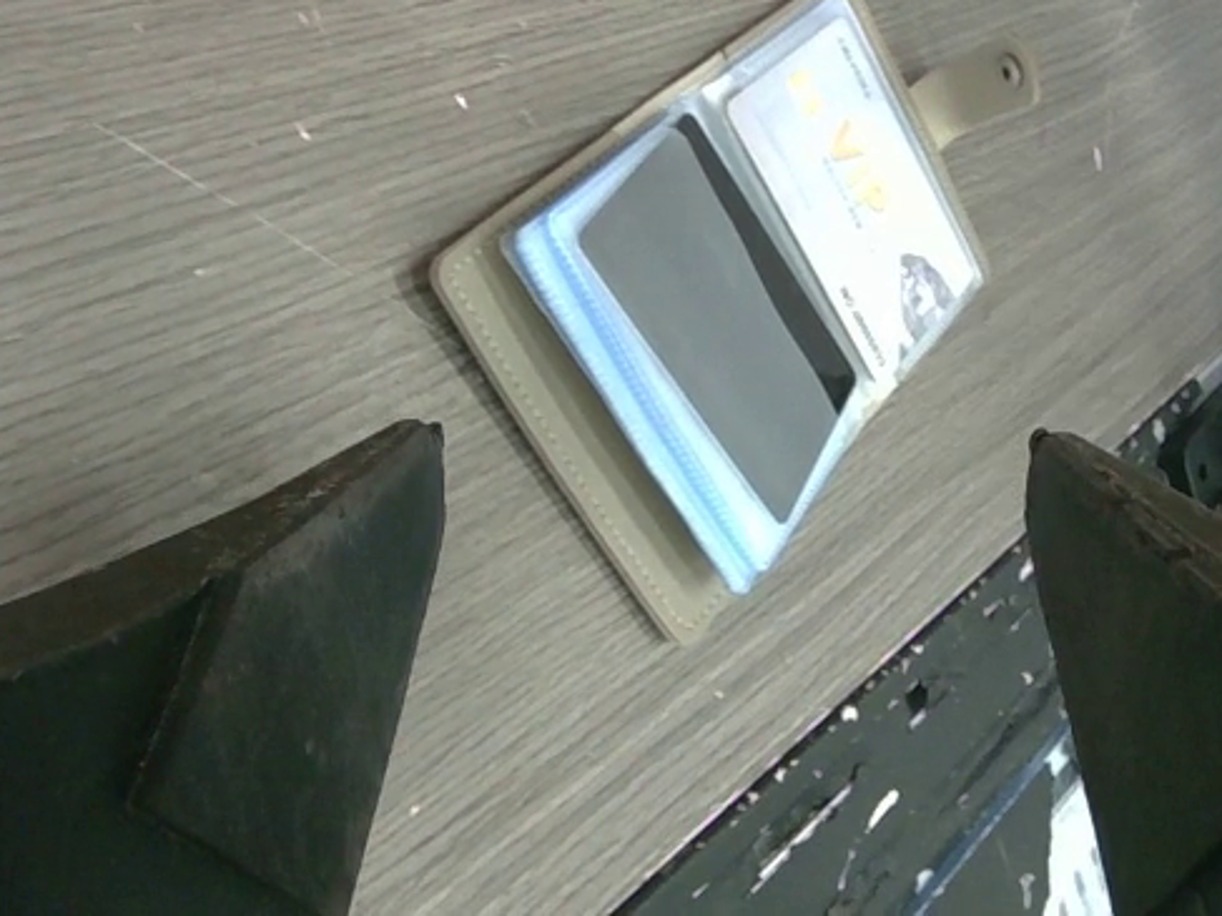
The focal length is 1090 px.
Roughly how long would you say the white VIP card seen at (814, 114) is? 0.088 m
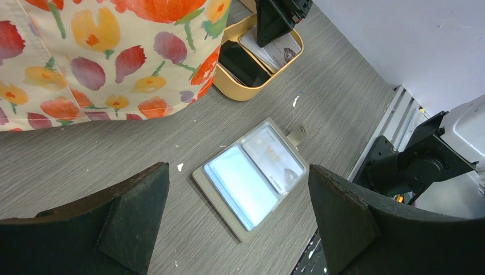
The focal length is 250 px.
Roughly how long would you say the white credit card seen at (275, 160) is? 0.092 m
